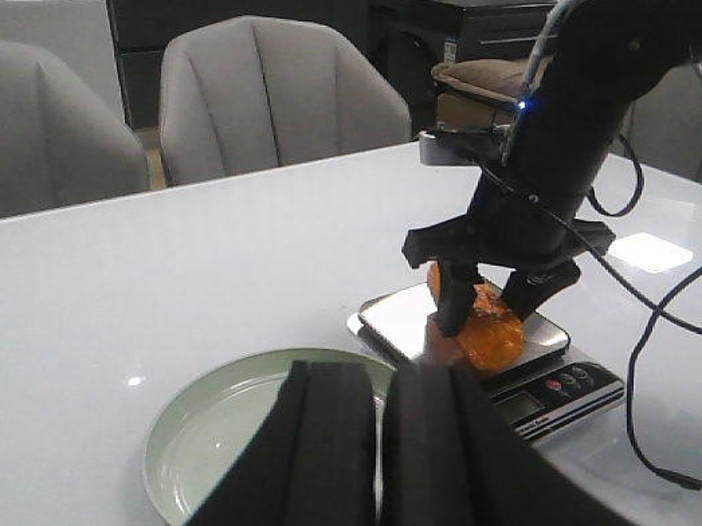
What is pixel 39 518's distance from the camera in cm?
42.4

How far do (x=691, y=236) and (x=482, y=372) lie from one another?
0.439 metres

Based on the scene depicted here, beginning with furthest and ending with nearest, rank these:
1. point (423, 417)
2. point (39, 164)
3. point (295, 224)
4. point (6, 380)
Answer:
point (39, 164)
point (295, 224)
point (6, 380)
point (423, 417)

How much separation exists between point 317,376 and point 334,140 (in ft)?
4.024

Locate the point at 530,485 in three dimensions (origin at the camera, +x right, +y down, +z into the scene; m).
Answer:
(0.022, 0.027, 0.079)

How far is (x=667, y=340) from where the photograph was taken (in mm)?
588

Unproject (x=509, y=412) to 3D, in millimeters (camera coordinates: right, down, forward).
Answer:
(114, 107, 469)

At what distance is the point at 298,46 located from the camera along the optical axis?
1.268 metres

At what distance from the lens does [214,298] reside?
66.1cm

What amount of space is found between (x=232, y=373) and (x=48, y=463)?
135mm

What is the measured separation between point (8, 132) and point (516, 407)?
36.04 inches

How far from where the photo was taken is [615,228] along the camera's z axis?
79.2 cm

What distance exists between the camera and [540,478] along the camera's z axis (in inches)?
3.15

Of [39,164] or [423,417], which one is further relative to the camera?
[39,164]

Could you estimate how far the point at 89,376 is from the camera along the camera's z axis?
0.552 meters

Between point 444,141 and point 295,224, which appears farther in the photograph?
point 295,224

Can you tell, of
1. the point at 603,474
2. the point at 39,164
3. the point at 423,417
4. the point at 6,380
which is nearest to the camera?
the point at 423,417

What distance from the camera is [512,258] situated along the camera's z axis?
1.403 feet

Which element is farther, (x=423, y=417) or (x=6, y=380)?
(x=6, y=380)

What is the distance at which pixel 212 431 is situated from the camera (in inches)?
18.66

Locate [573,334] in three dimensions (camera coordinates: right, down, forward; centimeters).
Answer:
(20.4, 6.6, 59.6)

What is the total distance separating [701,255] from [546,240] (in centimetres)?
41.4

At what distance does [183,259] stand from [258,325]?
0.541 feet
